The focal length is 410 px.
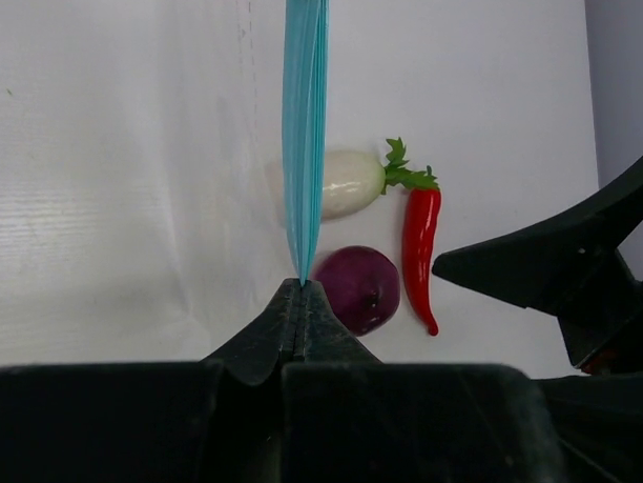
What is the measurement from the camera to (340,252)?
362 millimetres

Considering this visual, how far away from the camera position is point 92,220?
11.67 inches

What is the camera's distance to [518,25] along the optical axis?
538 mm

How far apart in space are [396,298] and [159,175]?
0.731ft

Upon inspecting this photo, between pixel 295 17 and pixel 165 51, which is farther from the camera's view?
pixel 165 51

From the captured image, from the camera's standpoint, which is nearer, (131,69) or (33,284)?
(33,284)

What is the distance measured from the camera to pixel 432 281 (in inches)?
17.65

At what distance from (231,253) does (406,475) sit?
1.068 ft

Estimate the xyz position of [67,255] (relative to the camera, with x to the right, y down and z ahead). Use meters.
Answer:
(-0.180, 0.010, 0.288)

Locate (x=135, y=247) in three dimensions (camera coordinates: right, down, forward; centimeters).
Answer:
(-14.1, 0.5, 30.9)

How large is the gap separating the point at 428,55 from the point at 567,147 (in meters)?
0.270

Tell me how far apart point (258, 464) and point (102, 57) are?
0.334 meters

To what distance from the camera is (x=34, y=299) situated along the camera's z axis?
0.910 ft

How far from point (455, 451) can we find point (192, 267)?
12.57 inches

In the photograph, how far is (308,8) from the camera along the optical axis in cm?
11.8

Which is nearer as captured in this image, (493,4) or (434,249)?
(434,249)

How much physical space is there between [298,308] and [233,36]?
31.7 centimetres

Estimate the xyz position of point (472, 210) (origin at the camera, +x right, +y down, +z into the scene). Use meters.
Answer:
(0.177, -0.036, 0.482)

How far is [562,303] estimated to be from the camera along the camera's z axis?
0.782 feet

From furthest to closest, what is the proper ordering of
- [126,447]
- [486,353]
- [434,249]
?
1. [486,353]
2. [434,249]
3. [126,447]

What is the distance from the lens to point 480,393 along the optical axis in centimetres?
3.3

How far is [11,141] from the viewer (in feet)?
0.902

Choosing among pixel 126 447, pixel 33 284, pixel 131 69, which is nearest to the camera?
pixel 126 447
